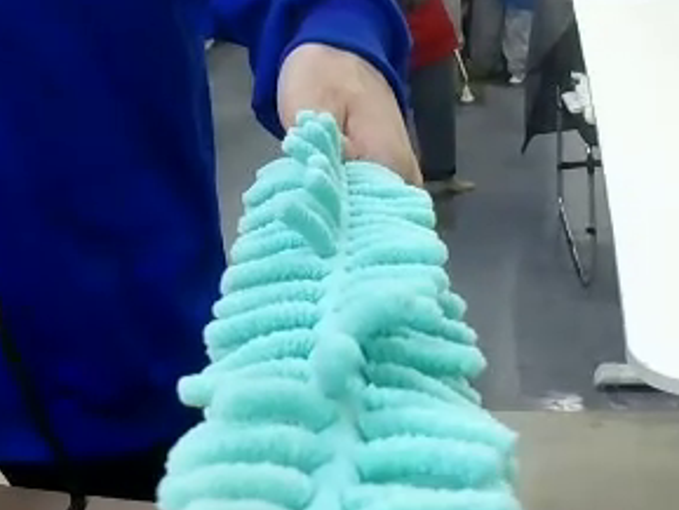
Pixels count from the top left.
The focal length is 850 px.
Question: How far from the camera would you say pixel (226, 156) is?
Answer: Approx. 3.205 m.

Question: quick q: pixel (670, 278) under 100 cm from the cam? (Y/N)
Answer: Y.

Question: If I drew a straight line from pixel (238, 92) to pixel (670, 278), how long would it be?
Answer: Approx. 3.371 m.

